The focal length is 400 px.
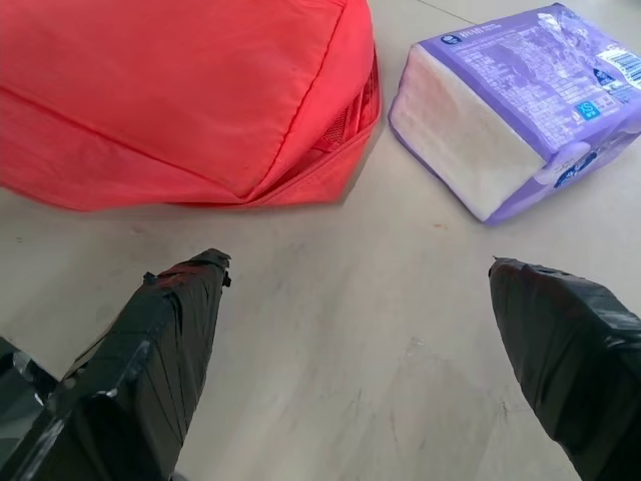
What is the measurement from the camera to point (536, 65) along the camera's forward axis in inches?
7.42

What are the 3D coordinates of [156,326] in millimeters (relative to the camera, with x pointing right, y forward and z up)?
(-25, 63, -14)

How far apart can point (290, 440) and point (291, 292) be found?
0.188 feet

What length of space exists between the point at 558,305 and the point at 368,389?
99 mm

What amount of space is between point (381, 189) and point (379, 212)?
1.4cm

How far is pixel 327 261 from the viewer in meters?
0.180

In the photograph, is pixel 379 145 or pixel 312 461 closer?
pixel 312 461

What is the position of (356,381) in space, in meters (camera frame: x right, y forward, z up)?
(0.016, 0.156, -0.056)

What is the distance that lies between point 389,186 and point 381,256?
42 mm

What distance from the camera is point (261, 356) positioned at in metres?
0.156

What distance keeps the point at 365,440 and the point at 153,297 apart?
110 millimetres

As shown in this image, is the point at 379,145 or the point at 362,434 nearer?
the point at 362,434

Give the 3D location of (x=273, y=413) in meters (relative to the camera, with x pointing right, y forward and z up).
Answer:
(-0.016, 0.147, -0.065)

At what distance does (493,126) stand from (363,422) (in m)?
0.136

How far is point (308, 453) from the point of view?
0.464 feet

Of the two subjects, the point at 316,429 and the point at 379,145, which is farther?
the point at 379,145

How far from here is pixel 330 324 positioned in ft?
0.544

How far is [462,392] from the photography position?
0.158 meters

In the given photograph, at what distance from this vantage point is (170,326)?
2.60 inches

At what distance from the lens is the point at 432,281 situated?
183mm

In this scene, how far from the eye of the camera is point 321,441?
0.472ft
